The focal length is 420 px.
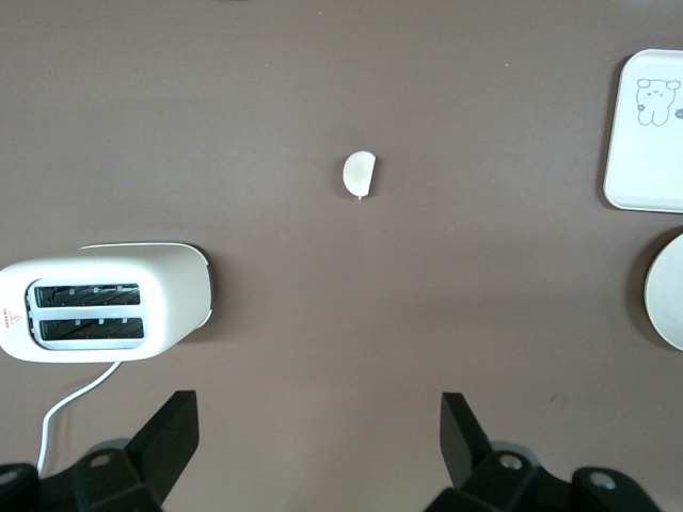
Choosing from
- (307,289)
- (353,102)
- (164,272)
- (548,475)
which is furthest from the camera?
(307,289)

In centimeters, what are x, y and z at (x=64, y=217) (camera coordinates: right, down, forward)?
(-43.3, -6.7, 63.4)

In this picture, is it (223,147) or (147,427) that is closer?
(147,427)

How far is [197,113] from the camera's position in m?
0.61

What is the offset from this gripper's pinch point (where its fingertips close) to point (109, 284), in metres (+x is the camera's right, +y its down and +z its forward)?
(-0.276, -0.033, 0.336)

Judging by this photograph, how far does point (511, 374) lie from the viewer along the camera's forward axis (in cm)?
64.9

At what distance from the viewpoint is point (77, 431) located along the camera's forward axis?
2.247 ft

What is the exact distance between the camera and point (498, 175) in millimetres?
607

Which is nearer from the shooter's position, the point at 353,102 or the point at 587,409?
the point at 353,102

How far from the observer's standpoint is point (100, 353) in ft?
1.66

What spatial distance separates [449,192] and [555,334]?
0.906 ft

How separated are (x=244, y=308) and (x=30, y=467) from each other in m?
0.55

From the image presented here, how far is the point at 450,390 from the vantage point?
2.151 ft

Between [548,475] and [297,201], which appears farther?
[297,201]

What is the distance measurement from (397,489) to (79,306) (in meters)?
0.56

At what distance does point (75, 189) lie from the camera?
2.057 ft

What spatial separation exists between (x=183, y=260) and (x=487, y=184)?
0.45m

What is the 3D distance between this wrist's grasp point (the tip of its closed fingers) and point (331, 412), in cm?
53.5

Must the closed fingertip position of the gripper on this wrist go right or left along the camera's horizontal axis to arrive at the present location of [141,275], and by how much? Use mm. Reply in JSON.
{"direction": "left", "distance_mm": 229}

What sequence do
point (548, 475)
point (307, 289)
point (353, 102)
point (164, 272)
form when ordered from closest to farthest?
point (548, 475) < point (164, 272) < point (353, 102) < point (307, 289)

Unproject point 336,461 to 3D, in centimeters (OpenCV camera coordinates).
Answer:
(-1.3, 33.1, 67.9)

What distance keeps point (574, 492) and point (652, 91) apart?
68.1 centimetres

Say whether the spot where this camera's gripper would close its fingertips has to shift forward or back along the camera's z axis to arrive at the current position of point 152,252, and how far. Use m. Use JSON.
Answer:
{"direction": "forward", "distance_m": 0.397}

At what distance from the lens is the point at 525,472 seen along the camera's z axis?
0.10 metres

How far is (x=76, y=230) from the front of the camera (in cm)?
63.6

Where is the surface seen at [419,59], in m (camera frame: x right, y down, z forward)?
(0.107, -0.288, 0.587)

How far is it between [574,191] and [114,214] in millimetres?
694
